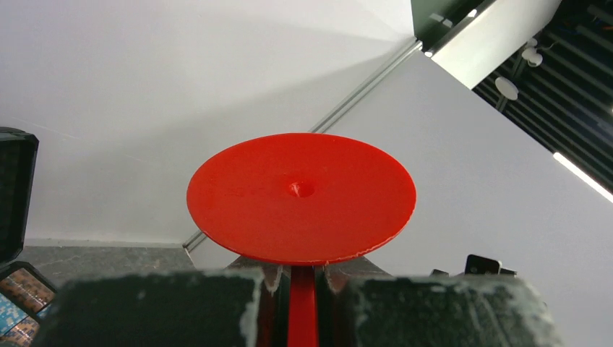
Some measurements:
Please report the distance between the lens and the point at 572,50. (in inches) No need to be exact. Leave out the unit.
82
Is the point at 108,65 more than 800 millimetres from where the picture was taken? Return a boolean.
false
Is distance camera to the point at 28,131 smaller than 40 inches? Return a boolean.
true
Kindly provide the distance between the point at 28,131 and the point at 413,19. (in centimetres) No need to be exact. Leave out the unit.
89
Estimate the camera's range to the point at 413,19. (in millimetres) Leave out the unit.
858
